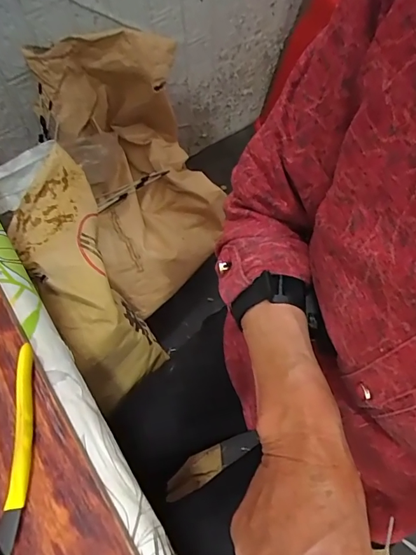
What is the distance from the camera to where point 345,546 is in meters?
0.24

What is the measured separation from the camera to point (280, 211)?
1.097 feet

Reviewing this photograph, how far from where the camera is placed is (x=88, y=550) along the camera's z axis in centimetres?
29.5

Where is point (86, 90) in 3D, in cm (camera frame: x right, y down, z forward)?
(-25.2, -38.8, 87.0)

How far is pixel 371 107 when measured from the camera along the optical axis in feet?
0.68

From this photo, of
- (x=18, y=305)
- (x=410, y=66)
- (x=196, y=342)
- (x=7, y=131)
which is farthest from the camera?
(x=7, y=131)

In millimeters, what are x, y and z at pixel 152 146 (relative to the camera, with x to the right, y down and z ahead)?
(-125, -299, 956)

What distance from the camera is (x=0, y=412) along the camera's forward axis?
329mm

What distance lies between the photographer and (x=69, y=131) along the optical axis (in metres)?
0.86

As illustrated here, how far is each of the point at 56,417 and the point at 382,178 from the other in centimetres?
28.5

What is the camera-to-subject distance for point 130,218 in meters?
0.91

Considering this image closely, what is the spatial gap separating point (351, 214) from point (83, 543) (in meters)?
0.29

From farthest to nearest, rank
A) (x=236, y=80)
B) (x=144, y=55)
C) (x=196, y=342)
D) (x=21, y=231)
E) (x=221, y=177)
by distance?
(x=221, y=177) → (x=236, y=80) → (x=144, y=55) → (x=196, y=342) → (x=21, y=231)

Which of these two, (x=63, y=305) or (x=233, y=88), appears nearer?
(x=63, y=305)

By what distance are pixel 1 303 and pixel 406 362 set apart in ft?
1.04

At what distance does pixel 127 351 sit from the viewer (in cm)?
60.7

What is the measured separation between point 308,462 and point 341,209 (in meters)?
0.15

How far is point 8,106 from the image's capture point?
0.85 m

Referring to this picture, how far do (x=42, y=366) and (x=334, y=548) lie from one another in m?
0.25

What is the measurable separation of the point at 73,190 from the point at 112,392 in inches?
11.97

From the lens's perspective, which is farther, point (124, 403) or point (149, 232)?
point (149, 232)

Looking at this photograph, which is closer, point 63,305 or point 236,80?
point 63,305

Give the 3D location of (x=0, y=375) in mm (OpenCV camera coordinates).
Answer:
(-168, 79, 339)
